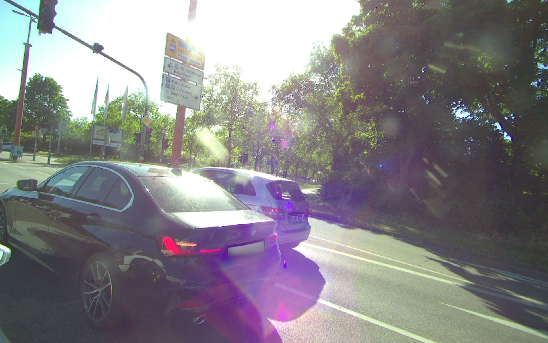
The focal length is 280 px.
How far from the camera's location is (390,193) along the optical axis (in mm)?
14380

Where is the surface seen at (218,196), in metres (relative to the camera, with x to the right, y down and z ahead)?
(-0.70, 0.20, 3.43)

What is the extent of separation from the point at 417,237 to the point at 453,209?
3193 mm

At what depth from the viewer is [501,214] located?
426 inches

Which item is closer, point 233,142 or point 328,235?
point 328,235

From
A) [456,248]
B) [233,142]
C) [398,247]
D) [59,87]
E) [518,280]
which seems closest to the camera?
[518,280]

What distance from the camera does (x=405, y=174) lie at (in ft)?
43.9

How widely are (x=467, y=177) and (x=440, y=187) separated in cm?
183

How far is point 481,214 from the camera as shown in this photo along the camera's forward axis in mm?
11276

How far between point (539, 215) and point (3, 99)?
92.8 meters

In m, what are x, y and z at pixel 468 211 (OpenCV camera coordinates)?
(7.93, 1.26, 11.55)

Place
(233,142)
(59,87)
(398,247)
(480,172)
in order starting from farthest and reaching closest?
(59,87)
(233,142)
(480,172)
(398,247)

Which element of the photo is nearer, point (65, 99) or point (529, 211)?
point (529, 211)

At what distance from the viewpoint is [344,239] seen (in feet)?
28.1

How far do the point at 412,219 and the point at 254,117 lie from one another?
24.5 metres

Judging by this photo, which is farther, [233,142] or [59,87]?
[59,87]

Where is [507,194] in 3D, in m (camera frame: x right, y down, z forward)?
(9.54, 0.62, 11.56)

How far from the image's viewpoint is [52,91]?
53.7 m

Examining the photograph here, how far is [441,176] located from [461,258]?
7382 millimetres

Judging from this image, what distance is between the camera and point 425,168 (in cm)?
1662

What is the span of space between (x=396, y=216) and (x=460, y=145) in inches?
227

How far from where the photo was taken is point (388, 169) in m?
16.6

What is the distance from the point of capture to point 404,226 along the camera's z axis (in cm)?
1180
